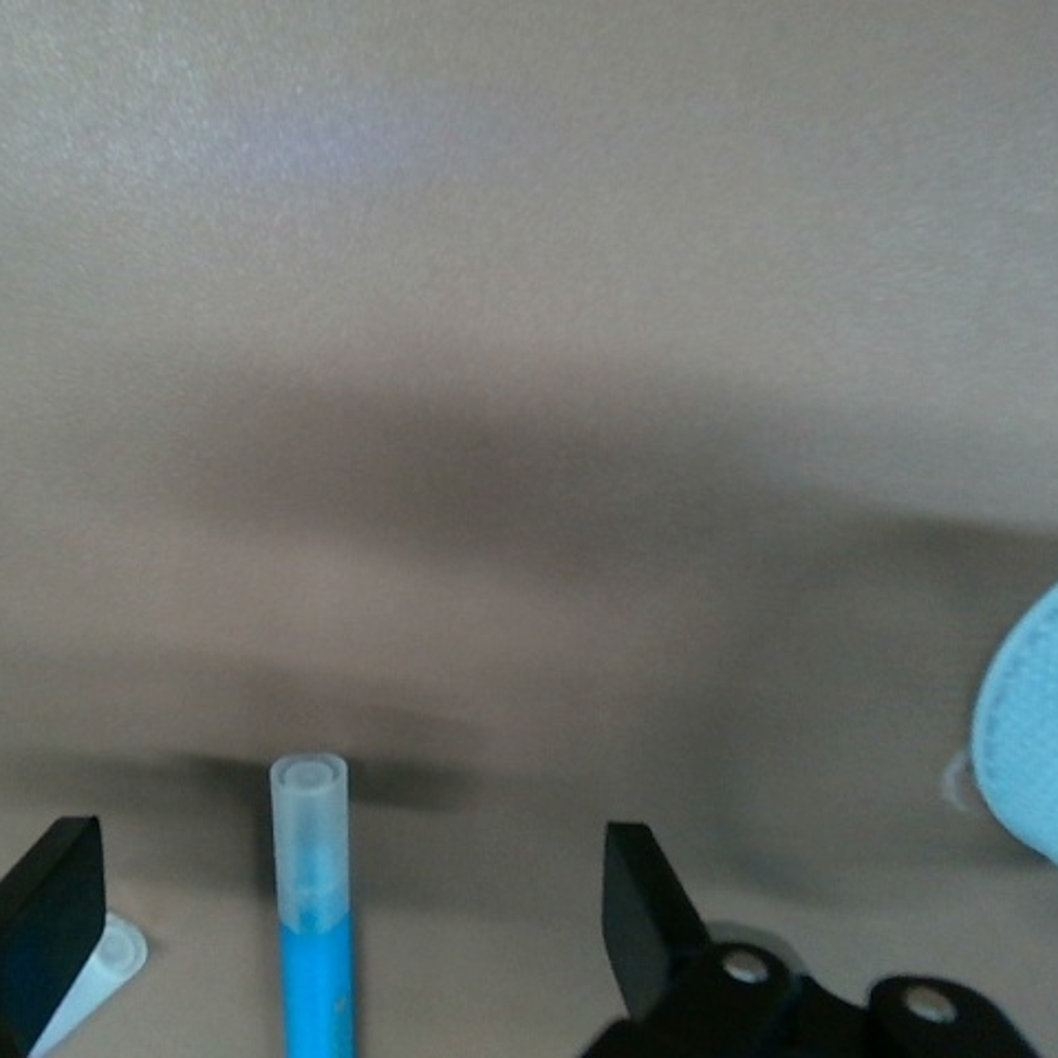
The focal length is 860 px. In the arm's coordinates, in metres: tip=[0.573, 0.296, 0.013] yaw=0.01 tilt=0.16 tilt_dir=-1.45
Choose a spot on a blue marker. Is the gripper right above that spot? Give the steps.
Blue marker: pixel (309, 781)
Going straight down, the gripper lands at: (366, 788)
Error right in the image ~ -0.011 m
Error up in the image ~ 0.006 m
Image right, in the arm's axes = (cos(yaw), sin(yaw)) = (cos(0.01), sin(0.01)) = (1.000, 0.010)
Image up, in the arm's axes = (-sin(yaw), cos(yaw)) = (-0.010, 1.000)
Move = error right * image right + error up * image up = -0.011 * (1.000, 0.010) + 0.006 * (-0.010, 1.000) = (-0.011, 0.006) m
New position = tip + move = (0.573, 0.296) + (-0.011, 0.006) = (0.562, 0.302) m
Distance to move = sqrt((-0.011)**2 + 0.006**2) = 0.013 m
Lined up (within 0.02 m)? 0.013 < 0.02, so yes
